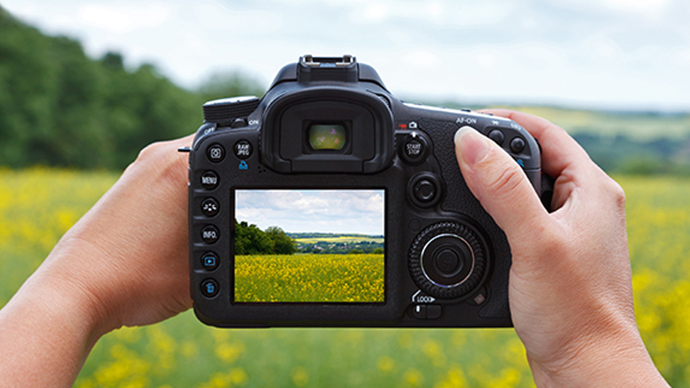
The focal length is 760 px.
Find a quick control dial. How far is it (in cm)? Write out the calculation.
Location: (448, 260)
Endpoints: (409, 260), (487, 260)
Span in pixels = 487 - 409 = 78 px
Real span ≈ 3.2 cm
Depth = focal length · real span / span in pixels = 760 · 3.2 / 78 = 31.2 cm
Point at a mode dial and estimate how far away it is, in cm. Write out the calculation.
Location: (229, 109)
Endpoints: (203, 115), (260, 100)
Span in pixels = √((260 - 203)² + (115 - 100)²) = 59 px
Real span ≈ 2.4 cm
Depth = focal length · real span / span in pixels = 760 · 2.4 / 59 = 30.9 cm
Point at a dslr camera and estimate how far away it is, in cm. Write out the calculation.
Location: (344, 207)
Endpoints: (190, 185), (504, 234)
Span in pixels = √((504 - 190)² + (234 - 185)²) = 318 px
Real span ≈ 13.0 cm
Depth = focal length · real span / span in pixels = 760 · 13.0 / 318 = 31.1 cm
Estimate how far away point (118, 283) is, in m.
0.34
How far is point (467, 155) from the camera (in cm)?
30.5
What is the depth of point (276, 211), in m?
0.30
